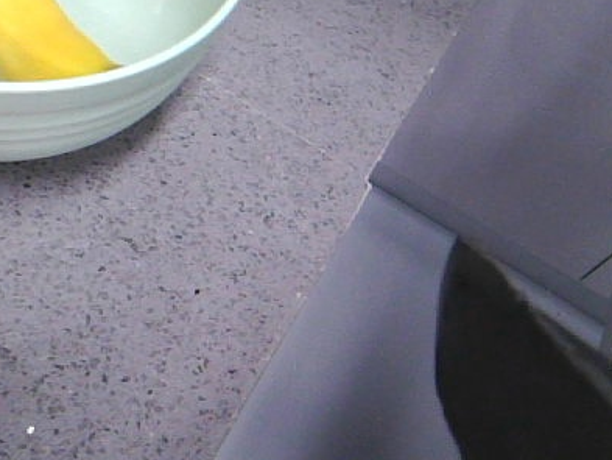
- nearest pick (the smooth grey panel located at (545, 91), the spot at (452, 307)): The spot at (452, 307)
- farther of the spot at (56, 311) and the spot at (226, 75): The spot at (226, 75)
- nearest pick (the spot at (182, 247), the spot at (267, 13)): The spot at (182, 247)
